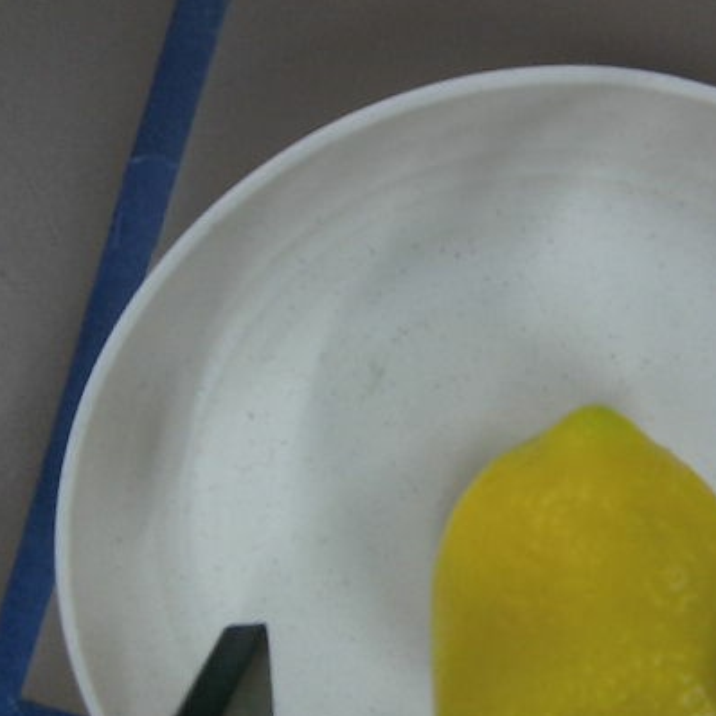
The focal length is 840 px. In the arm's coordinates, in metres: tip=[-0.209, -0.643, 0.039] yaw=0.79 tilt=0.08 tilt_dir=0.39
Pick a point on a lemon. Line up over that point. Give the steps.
Lemon: pixel (594, 603)
Spot straight below the gripper: (518, 639)
Gap right in the image: about 0.009 m
Gap up in the image: about 0.016 m
Image right, in the arm's axes = (cos(yaw), sin(yaw)) = (cos(0.79), sin(0.79)) = (0.704, 0.710)
Image up, in the arm's axes = (-sin(yaw), cos(yaw)) = (-0.710, 0.704)
Move = gap right * image right + gap up * image up = 0.009 * (0.704, 0.710) + 0.016 * (-0.710, 0.704) = (-0.005, 0.018) m
Target = tip + move = (-0.209, -0.643) + (-0.005, 0.018) = (-0.214, -0.625) m
Distance to move = sqrt((-0.005)^2 + 0.018^2) = 0.019 m
Lined up to begin with (within 0.02 m)? 0.019 < 0.02, so yes
